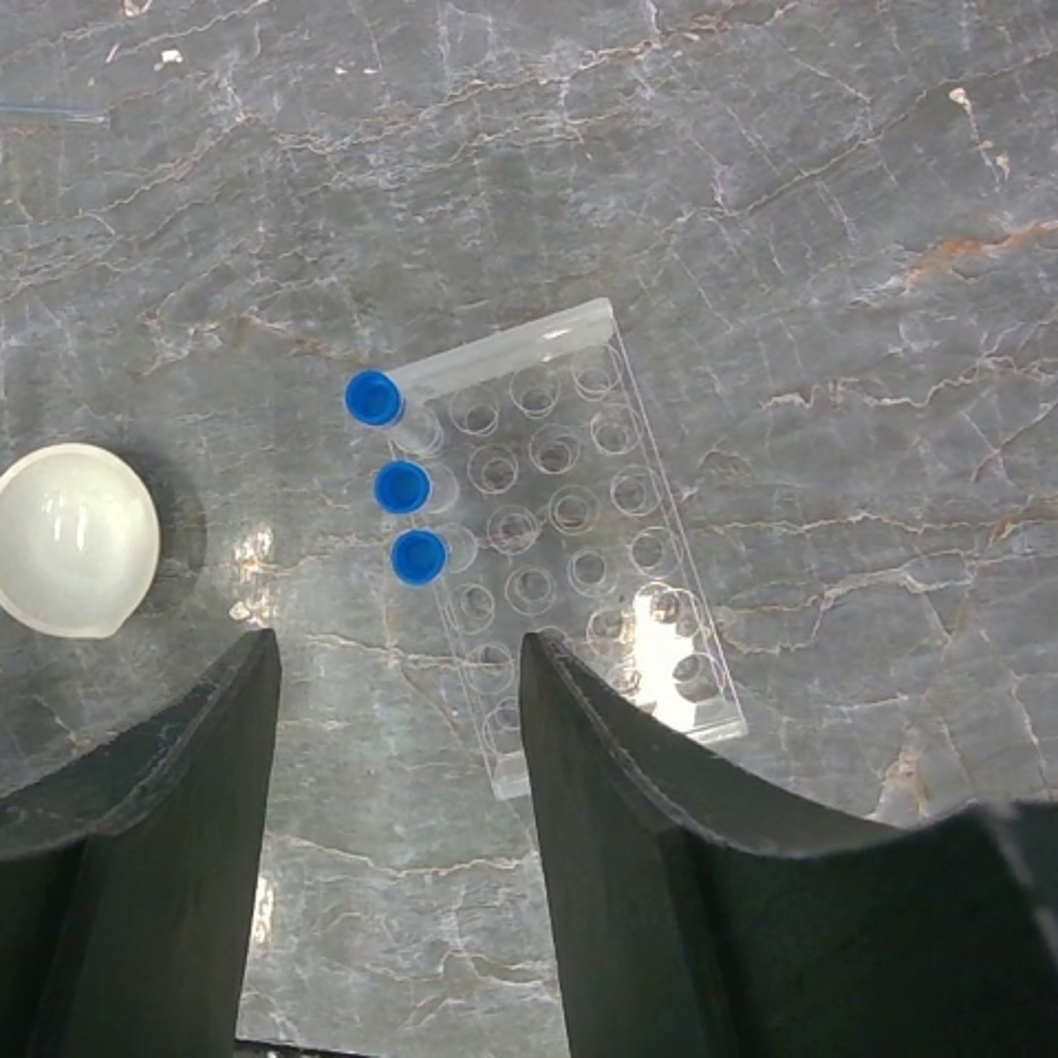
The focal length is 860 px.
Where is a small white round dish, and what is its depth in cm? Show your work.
Location: (69, 527)
Edges: (68, 444), (68, 635)
Apparent span = 635 − 444 = 191 px
True span ≈ 6.5 cm
Distance from the camera = focal length × true span / apparent span = 860 × 6.5 / 191 = 29.3 cm
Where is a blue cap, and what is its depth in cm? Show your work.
Location: (417, 556)
Edges: (391, 557), (446, 557)
Apparent span = 446 − 391 = 55 px
True span ≈ 1.3 cm
Distance from the camera = focal length × true span / apparent span = 860 × 1.3 / 55 = 20.3 cm
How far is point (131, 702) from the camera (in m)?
0.308
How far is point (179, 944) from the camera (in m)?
0.082
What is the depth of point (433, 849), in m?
0.290
